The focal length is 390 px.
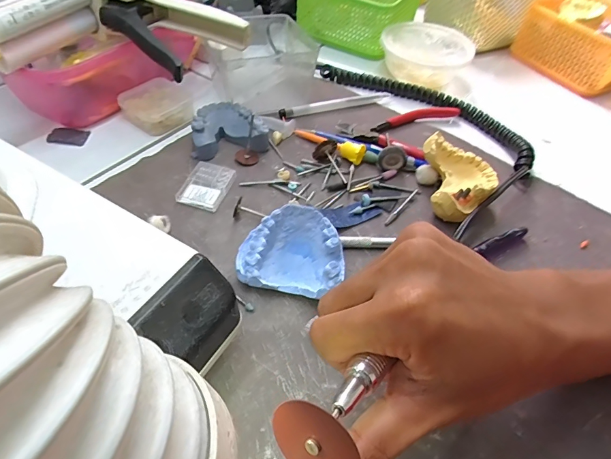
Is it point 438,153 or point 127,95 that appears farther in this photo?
point 127,95

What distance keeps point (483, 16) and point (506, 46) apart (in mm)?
80

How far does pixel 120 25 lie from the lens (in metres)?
0.334

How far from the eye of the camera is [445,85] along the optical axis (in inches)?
18.76

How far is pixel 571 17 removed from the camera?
0.486 metres

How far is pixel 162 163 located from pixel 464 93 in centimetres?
37.2

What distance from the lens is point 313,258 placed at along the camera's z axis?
26.8cm

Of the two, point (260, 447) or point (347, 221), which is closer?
point (260, 447)

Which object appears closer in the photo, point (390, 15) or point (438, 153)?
point (438, 153)

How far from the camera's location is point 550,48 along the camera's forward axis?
1.604ft

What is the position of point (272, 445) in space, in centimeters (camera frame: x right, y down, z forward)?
(-1.7, 11.3, 20.7)

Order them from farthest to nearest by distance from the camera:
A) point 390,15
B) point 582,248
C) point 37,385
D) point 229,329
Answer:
point 390,15 > point 582,248 > point 229,329 > point 37,385

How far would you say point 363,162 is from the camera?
36.2cm

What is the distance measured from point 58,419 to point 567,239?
1.192ft

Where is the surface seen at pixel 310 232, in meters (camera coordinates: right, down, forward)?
(0.004, 0.002, 0.271)

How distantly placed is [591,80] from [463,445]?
1.502 feet

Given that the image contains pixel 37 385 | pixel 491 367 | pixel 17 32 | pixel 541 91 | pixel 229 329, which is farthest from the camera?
pixel 541 91

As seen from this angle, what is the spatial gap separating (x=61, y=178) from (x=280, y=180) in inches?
6.30

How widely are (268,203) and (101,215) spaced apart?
13.3 cm

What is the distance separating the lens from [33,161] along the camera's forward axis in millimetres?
234

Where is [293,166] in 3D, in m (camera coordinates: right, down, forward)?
(-0.010, -0.055, 0.347)

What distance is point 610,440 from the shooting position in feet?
0.735

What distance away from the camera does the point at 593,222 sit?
33.8cm
